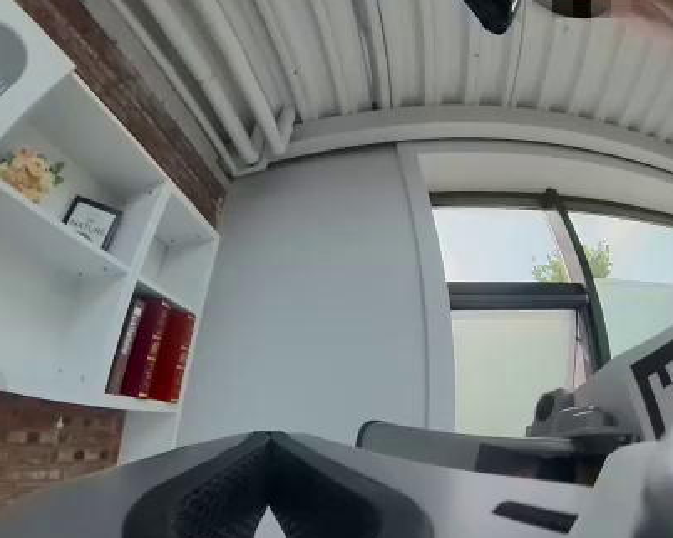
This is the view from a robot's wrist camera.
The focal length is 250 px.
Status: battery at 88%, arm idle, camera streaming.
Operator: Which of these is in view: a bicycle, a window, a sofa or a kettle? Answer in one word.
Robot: Window
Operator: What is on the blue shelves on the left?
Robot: The shelves are white, not blue, and they hold flowers, a framed sign and books.
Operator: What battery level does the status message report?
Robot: 88%
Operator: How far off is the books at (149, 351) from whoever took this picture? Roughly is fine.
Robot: Approx. 493 mm
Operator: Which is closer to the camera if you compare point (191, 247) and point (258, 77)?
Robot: Point (191, 247)
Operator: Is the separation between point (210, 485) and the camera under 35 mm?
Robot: Nope
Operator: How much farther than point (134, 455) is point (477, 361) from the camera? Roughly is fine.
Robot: Approx. 634 mm
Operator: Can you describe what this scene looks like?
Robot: The view looks up inside a room with a ribbed white ceiling, white pipes and a plain pale wall. On the left, white shelves hold flowers, a framed sign and some thick books against a brick wall. On the right is a dark-framed window with a bit of tree visible outside, and grey and black equipment fills the bottom of the view.
